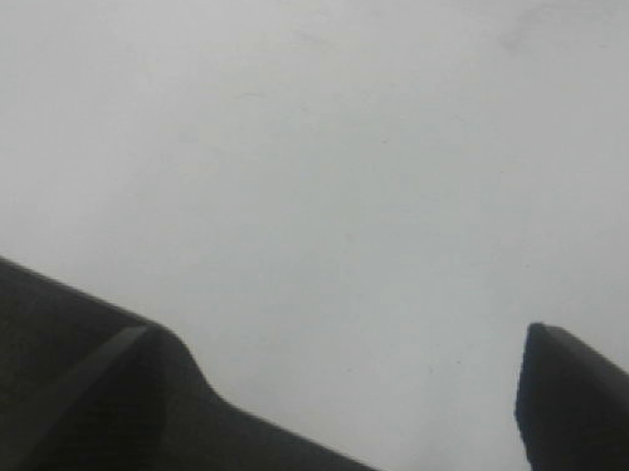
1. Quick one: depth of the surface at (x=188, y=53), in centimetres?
44.7 centimetres
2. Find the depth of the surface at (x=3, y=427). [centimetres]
8.3 centimetres
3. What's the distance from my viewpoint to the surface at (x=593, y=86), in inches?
16.9 inches
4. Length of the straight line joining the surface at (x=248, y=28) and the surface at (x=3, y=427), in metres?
0.412 metres
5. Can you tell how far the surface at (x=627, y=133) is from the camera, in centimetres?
41.2 centimetres
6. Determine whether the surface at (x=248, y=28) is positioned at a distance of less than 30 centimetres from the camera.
No
